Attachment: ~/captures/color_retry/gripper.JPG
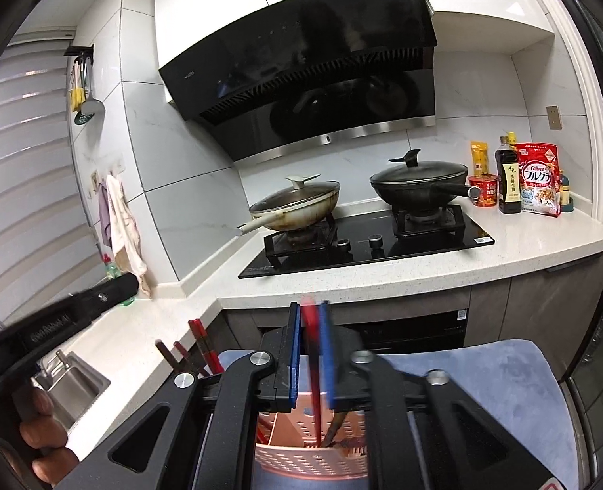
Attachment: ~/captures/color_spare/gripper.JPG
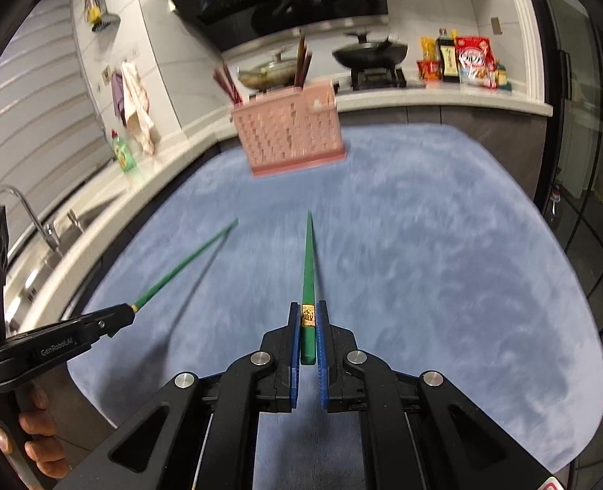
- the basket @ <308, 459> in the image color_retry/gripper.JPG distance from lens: 17 cm
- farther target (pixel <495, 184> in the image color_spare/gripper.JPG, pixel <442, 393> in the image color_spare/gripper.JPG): pixel <495, 184> in the image color_spare/gripper.JPG
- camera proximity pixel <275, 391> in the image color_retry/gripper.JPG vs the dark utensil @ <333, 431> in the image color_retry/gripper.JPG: pixel <275, 391> in the image color_retry/gripper.JPG
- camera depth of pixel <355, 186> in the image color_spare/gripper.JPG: 34 cm
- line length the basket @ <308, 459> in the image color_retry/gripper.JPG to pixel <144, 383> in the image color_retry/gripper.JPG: 40 cm
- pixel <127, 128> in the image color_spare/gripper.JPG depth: 79 cm
